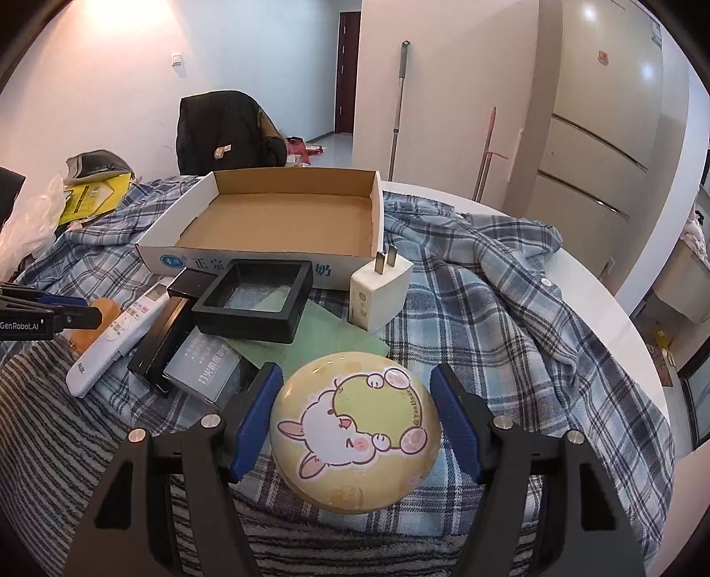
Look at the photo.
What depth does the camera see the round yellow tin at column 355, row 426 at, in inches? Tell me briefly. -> The depth is 3.7 inches.
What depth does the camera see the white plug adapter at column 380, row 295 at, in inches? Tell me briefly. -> The depth is 7.0 inches.
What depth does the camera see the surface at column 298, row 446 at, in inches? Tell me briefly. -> The depth is 3.4 inches.
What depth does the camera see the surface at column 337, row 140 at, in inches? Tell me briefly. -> The depth is 135.9 inches.
